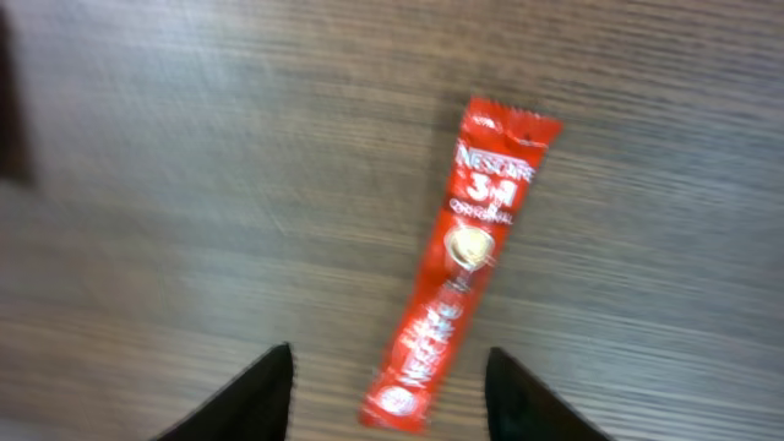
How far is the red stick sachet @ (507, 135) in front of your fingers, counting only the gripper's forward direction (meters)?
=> 0.069
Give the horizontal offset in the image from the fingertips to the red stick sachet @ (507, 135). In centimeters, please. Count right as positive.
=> +4.2
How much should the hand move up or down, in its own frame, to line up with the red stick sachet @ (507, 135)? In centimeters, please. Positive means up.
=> +4.0
